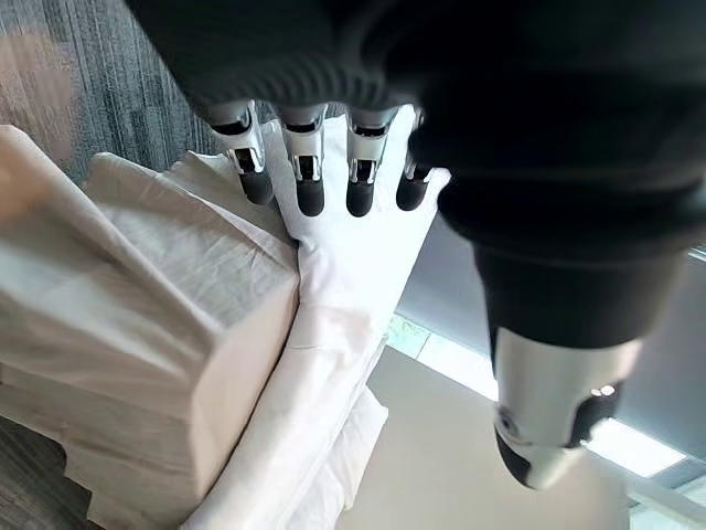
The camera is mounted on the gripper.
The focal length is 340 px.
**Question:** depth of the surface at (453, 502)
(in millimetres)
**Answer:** ~1095 mm.

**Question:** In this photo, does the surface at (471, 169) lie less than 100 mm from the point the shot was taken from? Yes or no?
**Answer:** Yes.

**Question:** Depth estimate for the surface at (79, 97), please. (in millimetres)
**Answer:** ~568 mm.

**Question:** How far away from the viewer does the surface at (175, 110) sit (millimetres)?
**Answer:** ~736 mm.

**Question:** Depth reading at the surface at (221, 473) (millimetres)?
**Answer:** ~380 mm.

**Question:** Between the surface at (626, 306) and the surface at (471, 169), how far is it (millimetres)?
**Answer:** ~36 mm.

